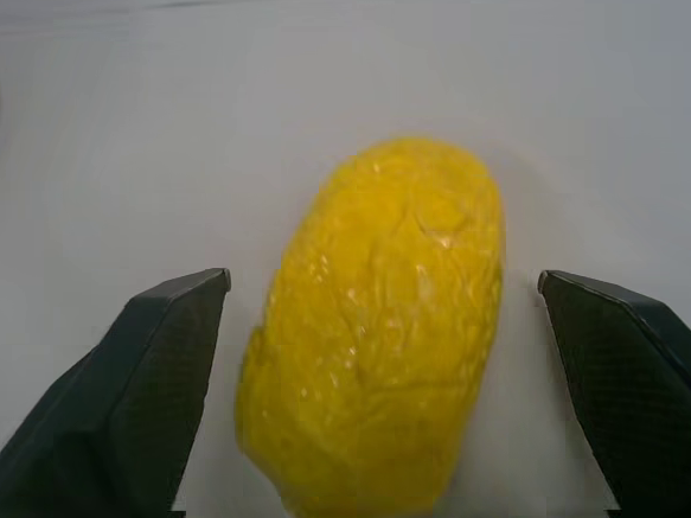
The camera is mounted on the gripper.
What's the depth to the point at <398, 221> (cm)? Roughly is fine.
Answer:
8 cm.
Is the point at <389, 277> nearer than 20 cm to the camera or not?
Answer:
Yes.
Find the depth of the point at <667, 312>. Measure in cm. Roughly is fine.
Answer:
7 cm.
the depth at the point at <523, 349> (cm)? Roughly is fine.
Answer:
10 cm.
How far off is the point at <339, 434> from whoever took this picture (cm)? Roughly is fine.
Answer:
7 cm.
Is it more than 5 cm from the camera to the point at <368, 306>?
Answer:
Yes.
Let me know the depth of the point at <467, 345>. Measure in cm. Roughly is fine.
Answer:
8 cm.
